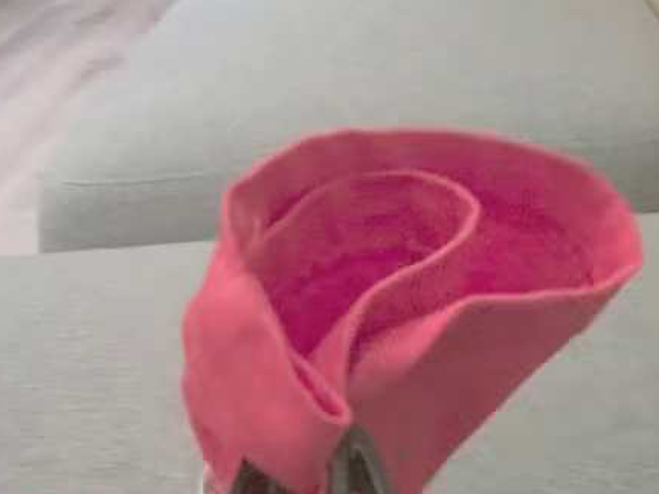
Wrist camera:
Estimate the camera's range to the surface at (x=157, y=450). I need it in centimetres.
25.7cm
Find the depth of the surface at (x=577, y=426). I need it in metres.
0.251m
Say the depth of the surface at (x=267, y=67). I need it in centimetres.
67.6cm
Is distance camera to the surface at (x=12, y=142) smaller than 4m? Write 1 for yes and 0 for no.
1
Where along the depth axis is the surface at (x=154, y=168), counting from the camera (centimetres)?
60.0cm
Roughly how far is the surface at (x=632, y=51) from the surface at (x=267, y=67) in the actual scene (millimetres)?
299mm
